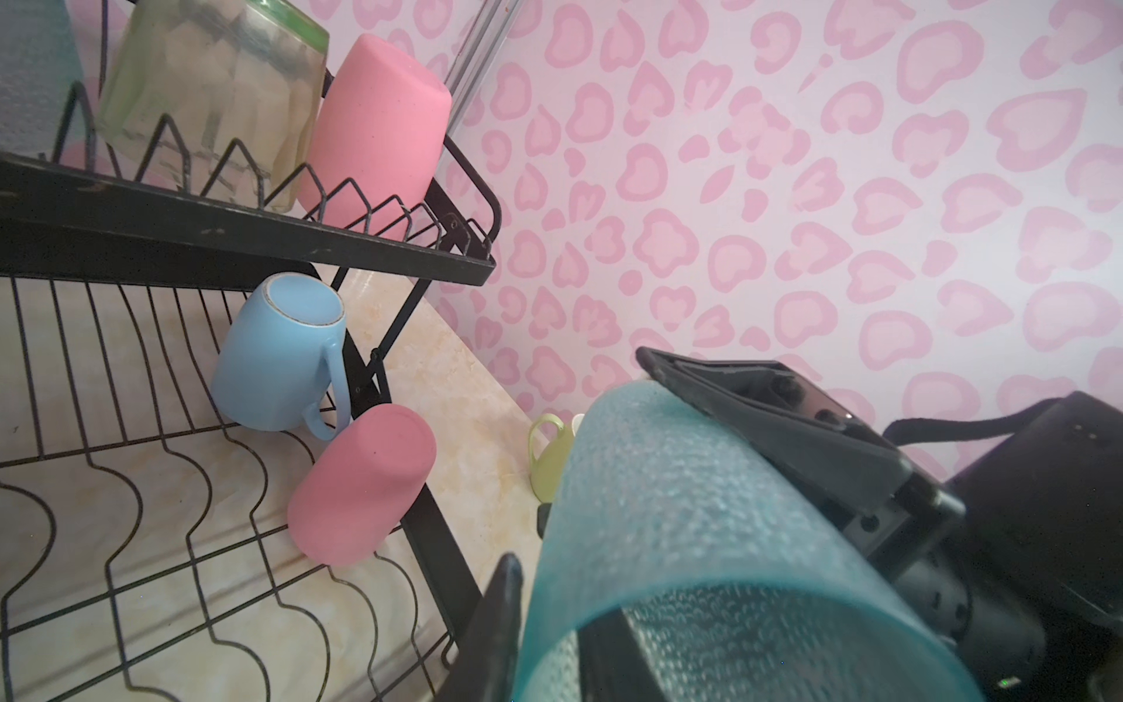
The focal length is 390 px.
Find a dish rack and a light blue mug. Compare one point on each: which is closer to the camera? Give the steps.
Dish rack: pixel (161, 593), depth ≈ 23.3 cm
Light blue mug: pixel (278, 369), depth ≈ 29.3 cm
Comparison: 23.3 < 29.3
Answer: dish rack
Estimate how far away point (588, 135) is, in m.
0.56
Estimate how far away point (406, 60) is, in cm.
24.7
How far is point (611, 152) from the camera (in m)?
0.55
